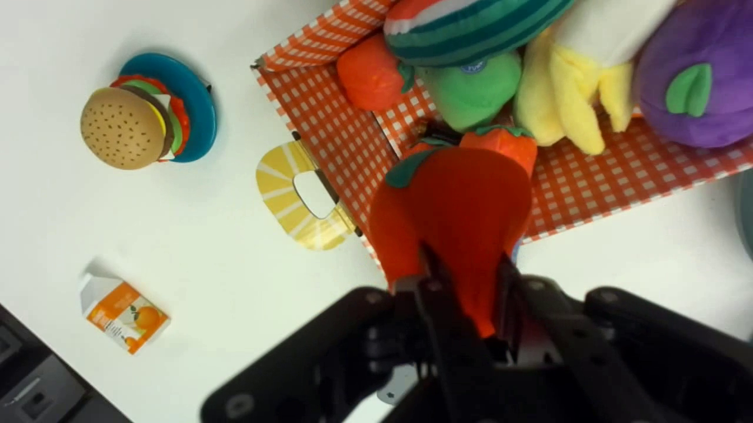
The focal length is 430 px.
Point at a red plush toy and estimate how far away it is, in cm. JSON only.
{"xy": [450, 204], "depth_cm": 16.2}
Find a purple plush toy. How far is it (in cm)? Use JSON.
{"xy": [694, 74], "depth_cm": 20.8}
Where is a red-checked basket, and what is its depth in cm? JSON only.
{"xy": [647, 168], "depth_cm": 25.8}
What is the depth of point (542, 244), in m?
0.394
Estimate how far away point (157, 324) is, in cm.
50.7
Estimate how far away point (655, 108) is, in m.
0.231
